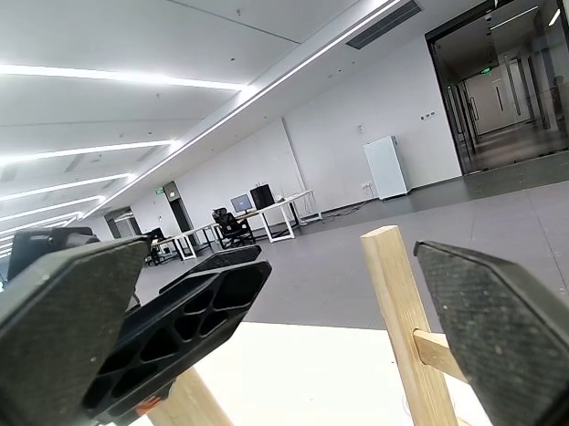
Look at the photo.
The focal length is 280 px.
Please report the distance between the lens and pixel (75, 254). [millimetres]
69 mm, roughly.
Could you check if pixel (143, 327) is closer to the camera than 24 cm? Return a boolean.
true
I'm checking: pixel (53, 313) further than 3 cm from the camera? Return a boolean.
true
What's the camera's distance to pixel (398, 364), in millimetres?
197 mm.
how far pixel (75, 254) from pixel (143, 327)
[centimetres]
Straight line: 5.6 cm.
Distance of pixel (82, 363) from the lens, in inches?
Its depth is about 2.6 in.
